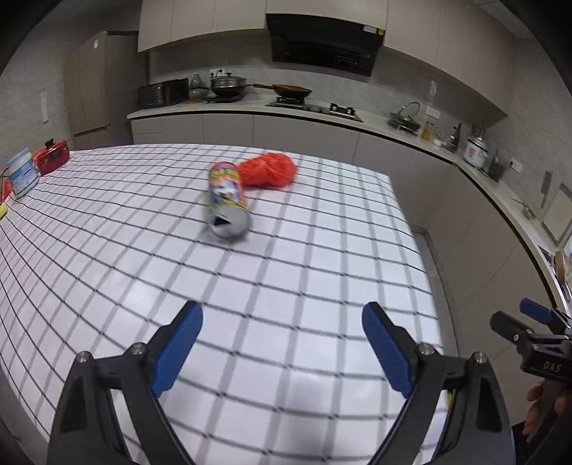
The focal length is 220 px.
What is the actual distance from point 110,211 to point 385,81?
214.8cm

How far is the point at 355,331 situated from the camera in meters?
0.189

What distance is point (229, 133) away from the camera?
59.52 inches

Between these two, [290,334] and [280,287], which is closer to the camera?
[290,334]

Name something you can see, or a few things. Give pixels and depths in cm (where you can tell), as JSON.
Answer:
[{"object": "colourfully printed cylindrical can", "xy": [227, 201], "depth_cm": 23.7}, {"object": "crumpled orange-red plastic bag", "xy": [268, 171], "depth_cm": 34.2}, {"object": "blue label", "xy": [22, 175]}, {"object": "red box", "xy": [51, 157]}, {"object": "pale kitchen counter", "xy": [250, 107], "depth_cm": 135.7}, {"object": "black range hood", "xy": [321, 41]}]

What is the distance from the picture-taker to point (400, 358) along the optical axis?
0.065 meters

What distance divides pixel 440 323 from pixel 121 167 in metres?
1.765

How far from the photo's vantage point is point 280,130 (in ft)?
4.684

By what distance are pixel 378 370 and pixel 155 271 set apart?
251 mm

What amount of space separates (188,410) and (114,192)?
401 mm

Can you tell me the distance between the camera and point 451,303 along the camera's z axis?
3.770 ft

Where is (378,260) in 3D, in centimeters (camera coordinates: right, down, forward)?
(12.8, 2.2, 26.2)

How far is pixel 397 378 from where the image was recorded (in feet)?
0.210

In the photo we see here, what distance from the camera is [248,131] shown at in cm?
147.6

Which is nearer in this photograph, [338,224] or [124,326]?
[124,326]

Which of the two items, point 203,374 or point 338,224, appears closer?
point 203,374

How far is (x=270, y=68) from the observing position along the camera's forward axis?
1519 mm

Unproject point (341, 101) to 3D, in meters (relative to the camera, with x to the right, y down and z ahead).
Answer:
(0.561, -1.292, 1.626)
